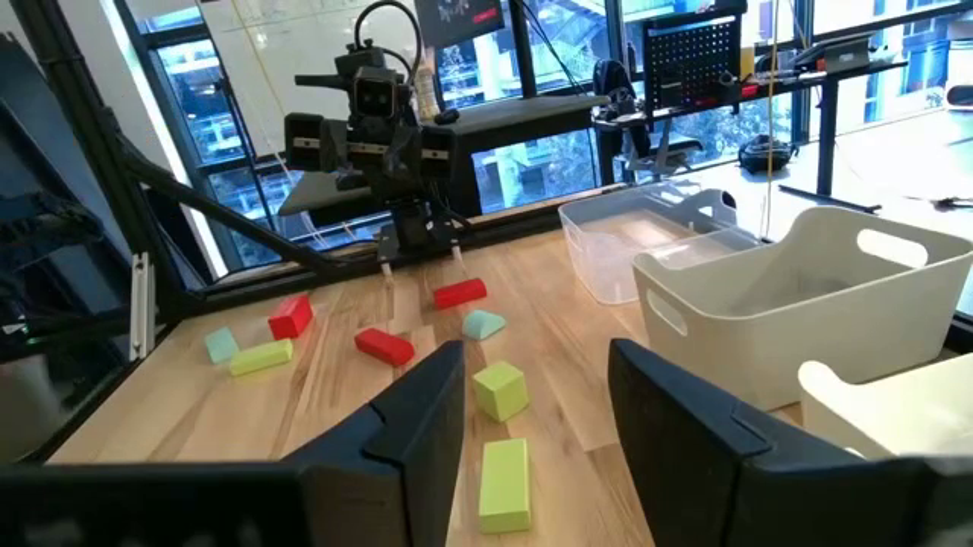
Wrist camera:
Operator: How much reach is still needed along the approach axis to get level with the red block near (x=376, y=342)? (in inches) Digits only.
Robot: 14.0
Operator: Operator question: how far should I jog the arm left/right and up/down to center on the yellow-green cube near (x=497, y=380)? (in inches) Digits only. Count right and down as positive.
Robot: [-0.4, 6.0]
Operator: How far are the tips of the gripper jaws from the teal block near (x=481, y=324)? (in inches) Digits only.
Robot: 15.8
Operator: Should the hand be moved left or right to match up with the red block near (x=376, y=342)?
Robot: left
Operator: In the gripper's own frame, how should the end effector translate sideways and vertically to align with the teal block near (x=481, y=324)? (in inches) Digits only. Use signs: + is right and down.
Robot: [-1.0, 6.7]
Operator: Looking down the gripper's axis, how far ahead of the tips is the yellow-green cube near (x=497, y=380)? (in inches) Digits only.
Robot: 9.0
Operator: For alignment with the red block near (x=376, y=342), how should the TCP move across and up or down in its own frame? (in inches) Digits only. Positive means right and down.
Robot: [-5.3, 7.4]
